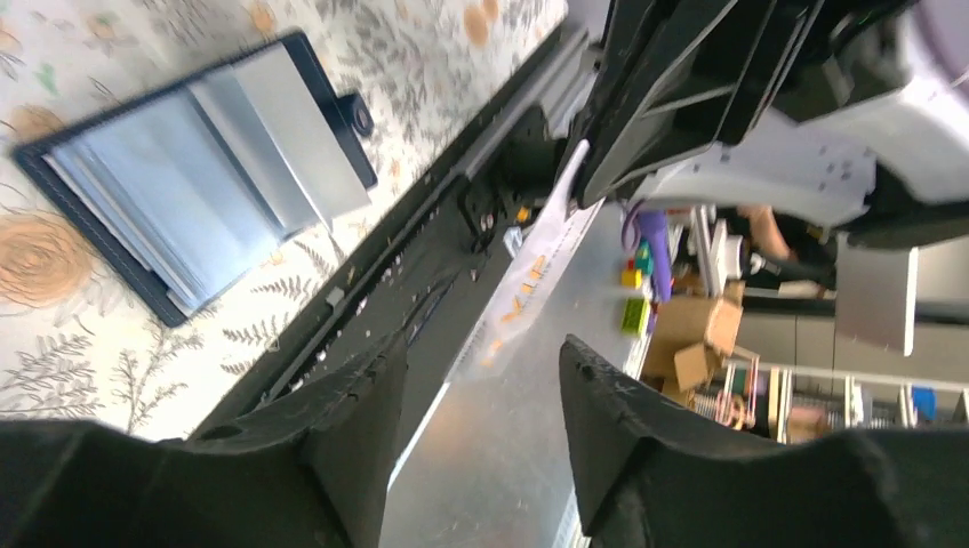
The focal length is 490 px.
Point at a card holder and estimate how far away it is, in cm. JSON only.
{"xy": [197, 174], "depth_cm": 25.5}
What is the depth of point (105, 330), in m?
0.235
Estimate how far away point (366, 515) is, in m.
0.099
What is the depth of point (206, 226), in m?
0.260
